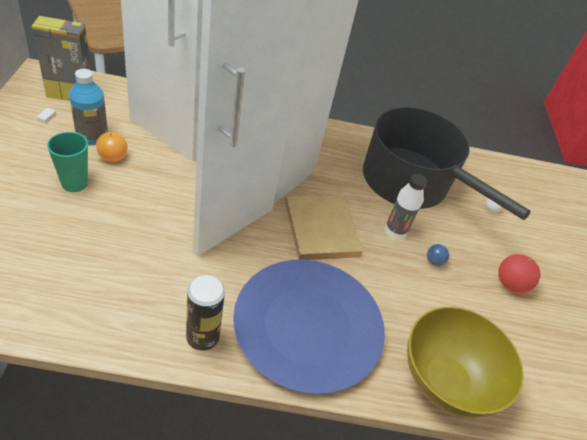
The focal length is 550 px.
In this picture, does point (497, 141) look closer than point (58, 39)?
No

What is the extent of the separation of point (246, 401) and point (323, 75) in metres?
0.553

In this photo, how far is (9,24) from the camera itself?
3.852 feet

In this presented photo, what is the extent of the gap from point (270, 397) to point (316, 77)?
525mm

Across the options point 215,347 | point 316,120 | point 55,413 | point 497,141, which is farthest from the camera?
point 497,141

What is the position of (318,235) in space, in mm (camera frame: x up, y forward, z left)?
(-30, 1024, -47)

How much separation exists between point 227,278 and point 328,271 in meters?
0.178

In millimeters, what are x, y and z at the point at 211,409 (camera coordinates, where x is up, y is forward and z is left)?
(-520, 1498, 224)

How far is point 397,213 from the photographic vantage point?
1.035 meters

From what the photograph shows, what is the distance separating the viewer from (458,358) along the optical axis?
91.0cm

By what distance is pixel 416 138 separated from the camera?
124.5 cm

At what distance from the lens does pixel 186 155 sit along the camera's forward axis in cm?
113.1

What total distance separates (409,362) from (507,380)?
16.4 centimetres

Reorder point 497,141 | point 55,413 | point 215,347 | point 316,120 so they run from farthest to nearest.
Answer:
1. point 497,141
2. point 55,413
3. point 316,120
4. point 215,347

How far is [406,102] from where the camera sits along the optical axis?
2.672 meters

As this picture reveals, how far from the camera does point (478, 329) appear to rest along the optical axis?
0.902 metres

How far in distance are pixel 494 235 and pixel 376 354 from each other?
0.422 m

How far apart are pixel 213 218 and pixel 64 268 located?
26.0 centimetres

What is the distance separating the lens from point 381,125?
1.188 metres

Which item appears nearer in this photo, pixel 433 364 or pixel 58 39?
pixel 433 364

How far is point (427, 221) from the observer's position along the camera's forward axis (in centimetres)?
112.5

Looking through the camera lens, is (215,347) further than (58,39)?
No

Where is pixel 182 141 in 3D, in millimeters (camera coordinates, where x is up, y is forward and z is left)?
(159, 1113, 226)
